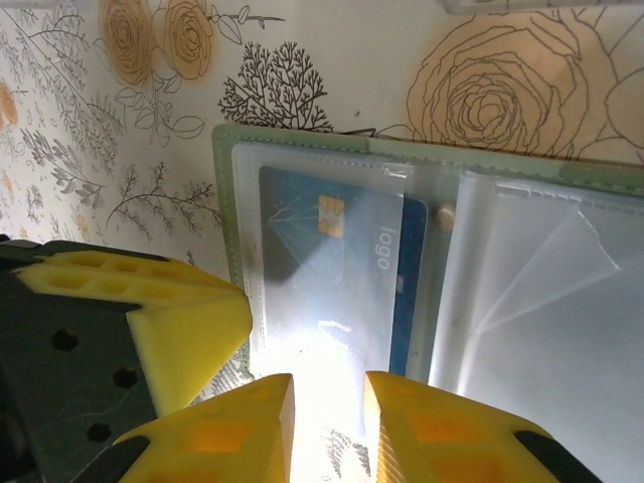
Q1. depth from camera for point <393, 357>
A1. 11.1 centimeters

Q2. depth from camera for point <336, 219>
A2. 11.4 centimeters

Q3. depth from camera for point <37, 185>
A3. 28.2 centimeters

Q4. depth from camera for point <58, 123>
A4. 22.3 centimeters

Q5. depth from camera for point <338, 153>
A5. 10.9 centimeters

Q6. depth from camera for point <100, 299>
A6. 10.2 centimeters

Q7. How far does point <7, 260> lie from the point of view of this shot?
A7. 11.3 centimeters

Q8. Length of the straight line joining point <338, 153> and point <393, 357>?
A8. 5.9 centimeters

